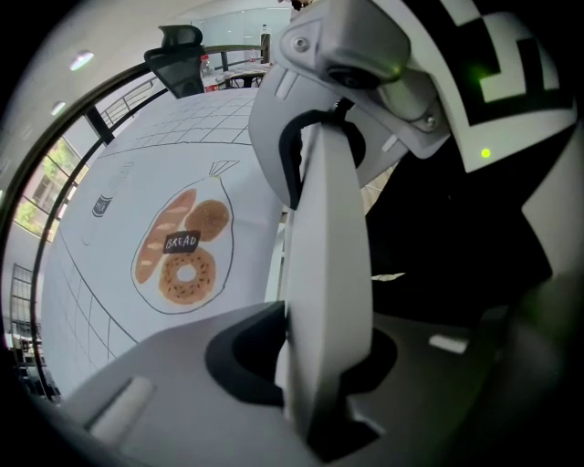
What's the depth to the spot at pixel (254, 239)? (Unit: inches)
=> 5.3 in.
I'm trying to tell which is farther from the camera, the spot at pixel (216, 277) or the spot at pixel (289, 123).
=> The spot at pixel (216, 277).
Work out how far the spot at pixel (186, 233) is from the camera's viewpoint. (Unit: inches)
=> 5.0 in.
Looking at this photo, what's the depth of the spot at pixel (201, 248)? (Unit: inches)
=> 4.9 in.
